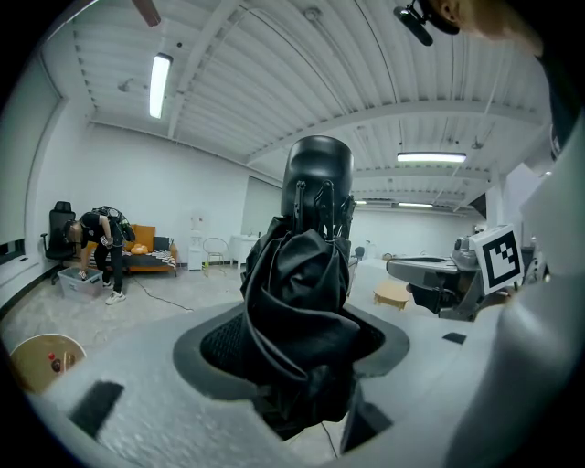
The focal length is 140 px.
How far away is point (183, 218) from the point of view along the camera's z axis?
2515mm

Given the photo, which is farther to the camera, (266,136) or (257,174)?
(257,174)

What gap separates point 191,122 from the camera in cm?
182.4

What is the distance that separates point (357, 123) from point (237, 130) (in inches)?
83.82

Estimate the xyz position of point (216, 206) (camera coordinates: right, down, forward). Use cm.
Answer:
(-183.8, -62.7, 303.7)

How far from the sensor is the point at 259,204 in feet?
13.303

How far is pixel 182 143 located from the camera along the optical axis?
2227 millimetres

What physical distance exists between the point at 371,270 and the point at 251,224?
3379 mm

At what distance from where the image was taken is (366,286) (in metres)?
2.900

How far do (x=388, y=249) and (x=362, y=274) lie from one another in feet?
9.710

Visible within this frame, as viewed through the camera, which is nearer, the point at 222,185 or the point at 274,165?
the point at 222,185

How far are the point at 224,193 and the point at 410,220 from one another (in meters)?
6.360

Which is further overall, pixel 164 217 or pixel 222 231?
pixel 222 231

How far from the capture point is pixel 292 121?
1904mm

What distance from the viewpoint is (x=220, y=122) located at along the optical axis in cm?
194.9

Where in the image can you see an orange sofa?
(150, 239)

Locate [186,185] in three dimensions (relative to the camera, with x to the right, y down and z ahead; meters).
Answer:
(-2.300, -1.026, 2.485)

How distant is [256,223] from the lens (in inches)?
159.19
